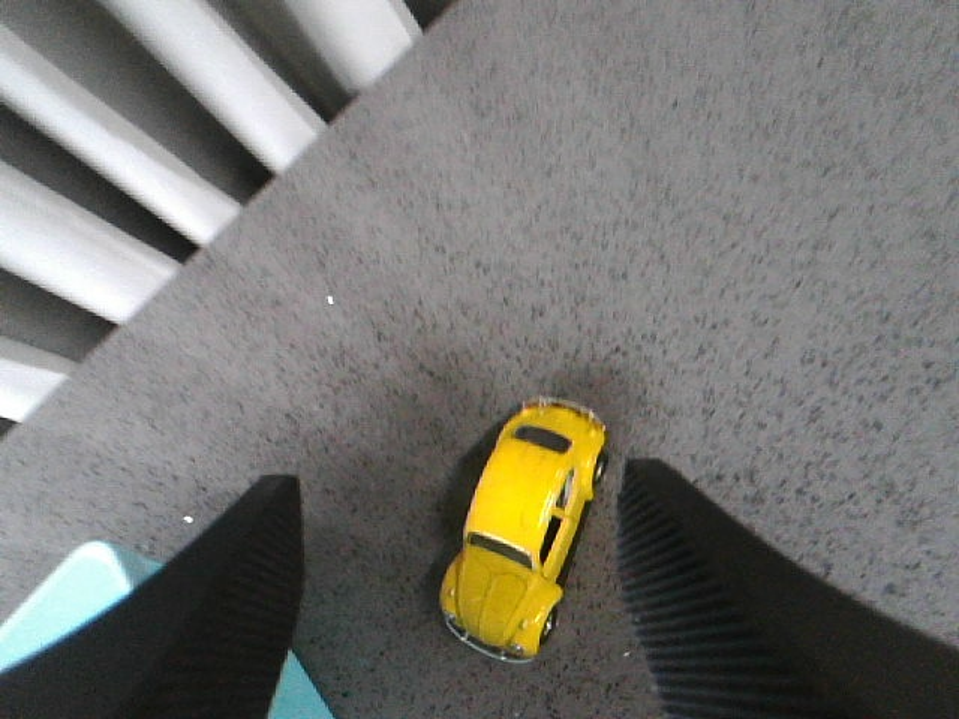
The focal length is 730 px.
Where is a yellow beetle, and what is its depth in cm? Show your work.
Position in the image: (501, 592)
Endpoints: (482, 650), (565, 401)
Size in the image = sqrt((565 - 482)^2 + (650 - 401)^2) = 262 px
True size ≈ 12.0 cm
Distance = focal length * true size / size in the image = 730 * 12.0 / 262 = 33.4 cm
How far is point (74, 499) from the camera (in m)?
0.471
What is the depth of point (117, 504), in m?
0.457
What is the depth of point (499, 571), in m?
0.318
